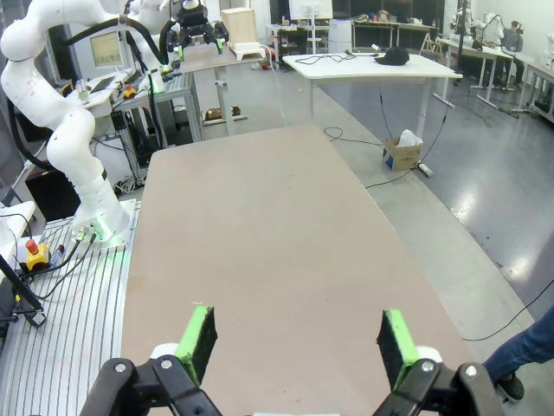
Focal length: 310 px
- How far off is the surface at (330, 207) from whoever took this picture? Reply in plain English.
- Seen from the camera, the surface at (330, 207) lies at a depth of 2.4 ft.
- How far is the surface at (260, 121) from the surface at (330, 207)? Reply in plain English.
- Measured point to point, the surface at (260, 121) and the surface at (330, 207) are 9.3 ft apart.
- Let me know the depth of the surface at (455, 37). Reply in plain English.
- The surface at (455, 37) appears at a camera distance of 10.0 ft.
- What's the length of the vector from the surface at (356, 339) to the surface at (106, 137)? Reply in plain English.
- Between the surface at (356, 339) and the surface at (106, 137), the distance is 8.5 ft.
- Find the depth of the surface at (356, 339). Reply in plain English.
- In camera coordinates, the surface at (356, 339) has a depth of 1.6 ft.
- camera to the surface at (370, 331) distance pls
Reply in plain English.
- The camera depth at the surface at (370, 331) is 1.6 ft.
- The surface at (137, 84) closer than 10 ft to the lens?
- yes
